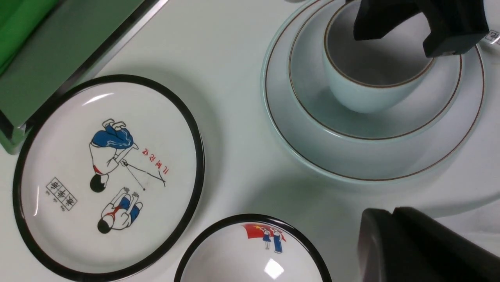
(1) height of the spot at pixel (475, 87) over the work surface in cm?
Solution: 1.6
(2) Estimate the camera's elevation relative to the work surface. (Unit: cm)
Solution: 31.6
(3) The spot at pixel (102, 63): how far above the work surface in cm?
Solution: 0.0
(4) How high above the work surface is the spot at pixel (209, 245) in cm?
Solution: 4.4
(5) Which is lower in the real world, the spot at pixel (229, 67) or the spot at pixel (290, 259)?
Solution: spot at pixel (229, 67)
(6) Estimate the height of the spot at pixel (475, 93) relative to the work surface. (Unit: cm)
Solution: 1.5
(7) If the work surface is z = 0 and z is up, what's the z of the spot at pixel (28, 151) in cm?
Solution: 2.2
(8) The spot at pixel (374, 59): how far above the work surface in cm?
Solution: 1.9
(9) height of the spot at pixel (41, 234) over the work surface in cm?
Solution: 1.5
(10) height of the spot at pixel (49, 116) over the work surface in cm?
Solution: 2.3
